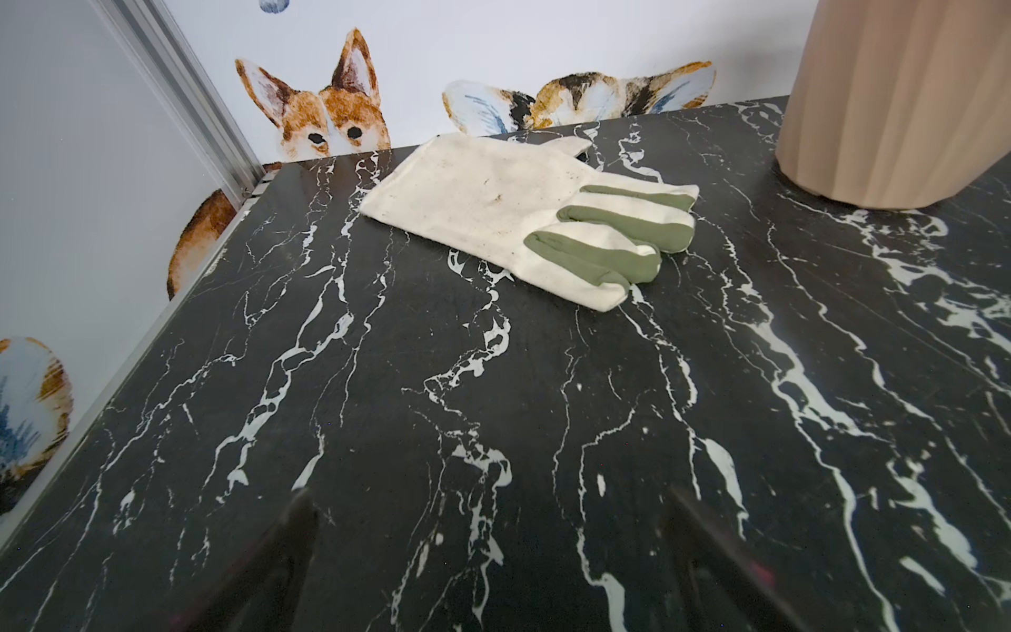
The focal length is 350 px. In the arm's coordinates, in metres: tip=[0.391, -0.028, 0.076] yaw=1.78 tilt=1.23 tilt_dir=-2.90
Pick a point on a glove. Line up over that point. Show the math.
Glove: at (509, 218)
Going straight down, the gripper lands at: (513, 563)
Offset right in the picture ~ 0.007 m
Offset up in the picture ~ 0.208 m
Picture right, in the arm's axes = (cos(yaw), sin(yaw)) = (cos(1.78), sin(1.78)) = (-0.208, 0.978)
Picture up, in the arm's axes = (-sin(yaw), cos(yaw)) = (-0.978, -0.208)
Move = offset right * picture right + offset up * picture up = 0.007 * (-0.208, 0.978) + 0.208 * (-0.978, -0.208) = (-0.205, -0.036) m
New position = tip + move = (0.391, -0.028) + (-0.205, -0.036) = (0.186, -0.064) m
Distance to move = sqrt((-0.205)**2 + (-0.036)**2) = 0.208 m
Lined up already (within 0.02 m)? 0.208 >= 0.02, so no
